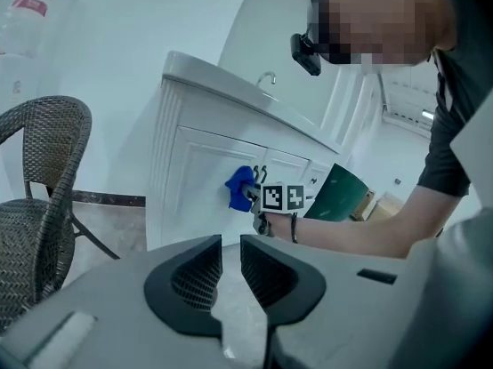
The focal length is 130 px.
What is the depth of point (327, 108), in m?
1.504
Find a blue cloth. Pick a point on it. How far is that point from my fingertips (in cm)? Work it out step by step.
Where the fingertips would meet: pixel (242, 232), depth ≈ 11.0 cm
Blue cloth: pixel (240, 202), depth ≈ 42.5 cm
Forward = object depth - fingertip depth = 42.5 - 11.0 = 31.5 cm
Right of the fingertips ≈ 1.5 cm
Down from the fingertips ≈ 5.0 cm
Straight-line distance = √(forward² + right² + down²) = √(31.5² + 1.5² + 5.0²) = 31.9 cm
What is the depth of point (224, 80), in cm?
25.1
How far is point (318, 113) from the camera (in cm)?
146.1
